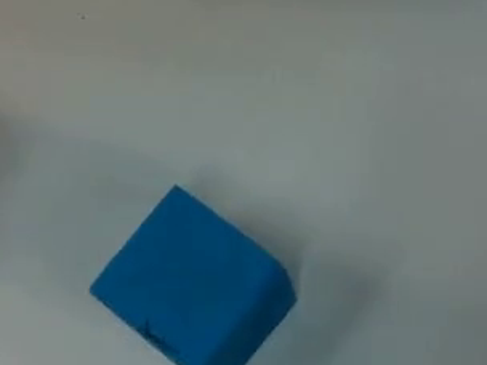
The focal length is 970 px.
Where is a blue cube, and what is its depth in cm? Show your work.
Position in the image: (205, 295)
Opposite edges: (133, 236), (262, 341)
Apparent size = √((262 - 133)² + (341 - 236)²) = 166 px
Physical size ≈ 6.2 cm
Depth = focal length × physical size / apparent size = 970 × 6.2 / 166 = 36.2 cm
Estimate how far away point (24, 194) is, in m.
0.404
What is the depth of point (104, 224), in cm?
39.4
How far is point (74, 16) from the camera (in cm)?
41.9
